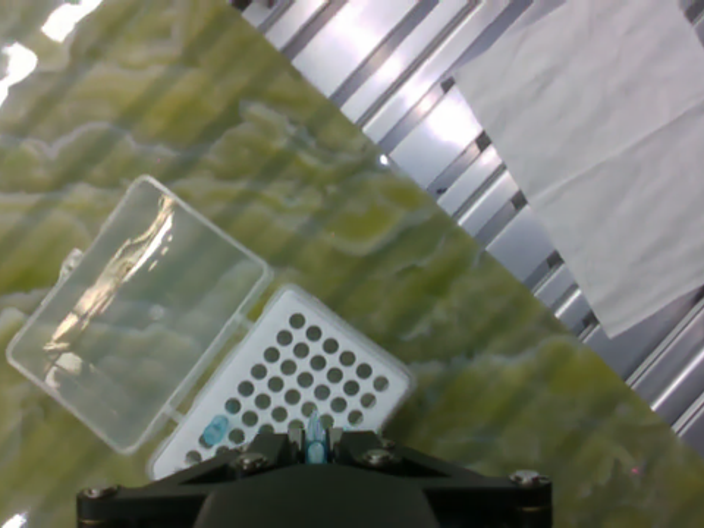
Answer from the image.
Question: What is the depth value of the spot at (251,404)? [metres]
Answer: 0.324 metres

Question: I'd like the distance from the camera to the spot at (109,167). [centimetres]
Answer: 37.3 centimetres

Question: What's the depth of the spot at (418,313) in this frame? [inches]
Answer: 15.2 inches

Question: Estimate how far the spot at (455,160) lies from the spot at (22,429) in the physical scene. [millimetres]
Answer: 291 millimetres

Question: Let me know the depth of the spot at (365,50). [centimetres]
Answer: 38.5 centimetres

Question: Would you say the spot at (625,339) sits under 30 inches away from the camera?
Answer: yep

